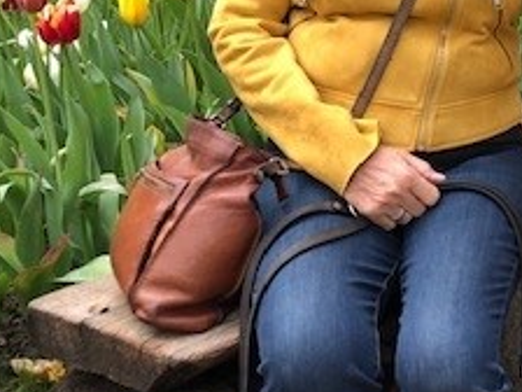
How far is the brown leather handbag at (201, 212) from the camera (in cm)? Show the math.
Edge pixels: (224, 119), (153, 328)
Physical size ≈ 35.3 cm
Size in the image = √((224 − 153)² + (328 − 119)²) = 221 px
Focal length ≈ 1340 px
Depth = focal length × physical size ÷ size in the image = 1340 × 35.3 ÷ 221 = 214.0 cm
